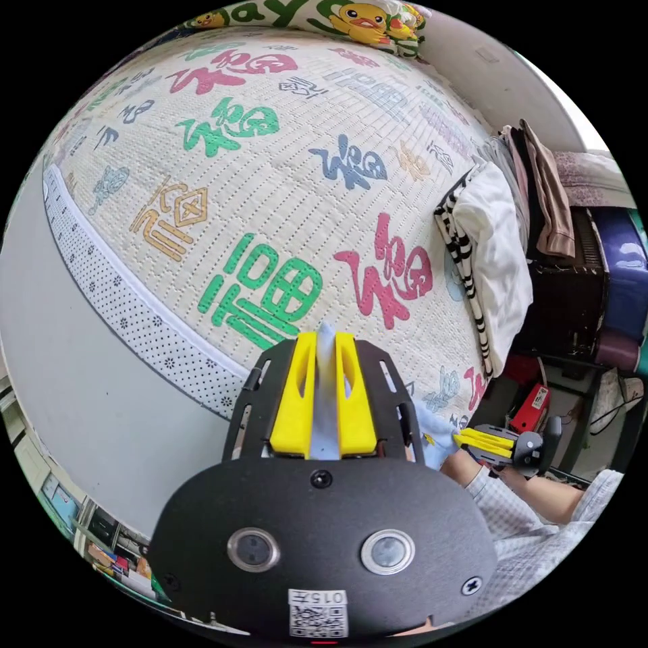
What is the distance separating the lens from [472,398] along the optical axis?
32.6cm

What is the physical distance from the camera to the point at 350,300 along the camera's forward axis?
0.200 meters

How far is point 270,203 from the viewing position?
0.161 m

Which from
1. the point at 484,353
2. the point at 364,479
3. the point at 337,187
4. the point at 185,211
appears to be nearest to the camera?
the point at 364,479

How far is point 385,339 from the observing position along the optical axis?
0.223 metres

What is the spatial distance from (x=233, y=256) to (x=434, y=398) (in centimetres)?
33.8

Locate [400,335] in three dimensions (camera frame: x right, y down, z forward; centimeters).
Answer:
(9.3, 0.6, 23.1)

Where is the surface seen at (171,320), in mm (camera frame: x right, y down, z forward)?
(-140, -9, 135)

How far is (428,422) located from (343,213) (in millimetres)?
318

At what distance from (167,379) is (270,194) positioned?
0.685 ft

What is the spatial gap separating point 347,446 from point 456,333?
30.5 cm

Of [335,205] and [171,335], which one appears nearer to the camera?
[171,335]

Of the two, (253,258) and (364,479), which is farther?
(253,258)

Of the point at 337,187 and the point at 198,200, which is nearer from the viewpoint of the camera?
the point at 198,200

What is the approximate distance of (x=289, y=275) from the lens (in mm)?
176

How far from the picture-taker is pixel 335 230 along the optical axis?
0.609ft

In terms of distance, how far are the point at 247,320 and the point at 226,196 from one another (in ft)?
0.429

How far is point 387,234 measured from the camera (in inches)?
8.16

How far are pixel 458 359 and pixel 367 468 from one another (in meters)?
0.326

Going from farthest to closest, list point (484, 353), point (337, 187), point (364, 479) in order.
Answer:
1. point (484, 353)
2. point (337, 187)
3. point (364, 479)

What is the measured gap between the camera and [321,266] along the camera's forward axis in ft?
0.609

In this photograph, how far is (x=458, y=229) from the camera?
7.99 inches

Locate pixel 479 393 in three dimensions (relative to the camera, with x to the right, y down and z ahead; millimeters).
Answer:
(352, 148, 338)
